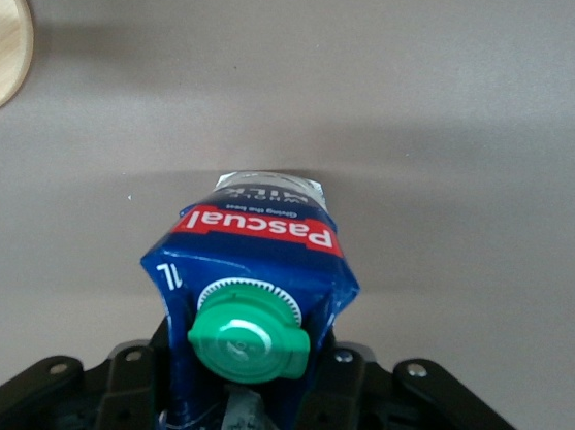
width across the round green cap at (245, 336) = 3.4 cm
